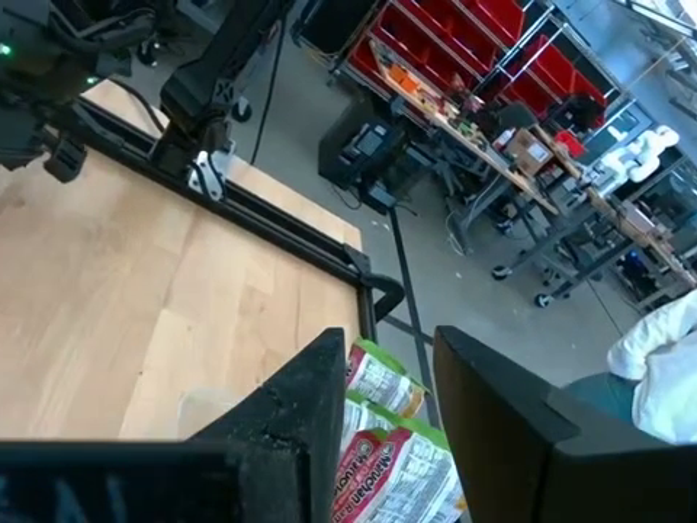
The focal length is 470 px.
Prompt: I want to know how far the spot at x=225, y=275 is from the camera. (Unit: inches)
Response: It's about 24.9 in away.

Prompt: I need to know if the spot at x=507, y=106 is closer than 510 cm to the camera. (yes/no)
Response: Yes

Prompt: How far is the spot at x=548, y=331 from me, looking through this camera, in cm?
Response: That's 370.1 cm.

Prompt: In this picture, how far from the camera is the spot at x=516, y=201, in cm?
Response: Approximately 424.0 cm.

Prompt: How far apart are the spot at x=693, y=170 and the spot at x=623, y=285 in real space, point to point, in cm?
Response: It's about 148.7 cm.

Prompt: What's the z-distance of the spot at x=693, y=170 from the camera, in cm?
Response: I'd say 477.9 cm.

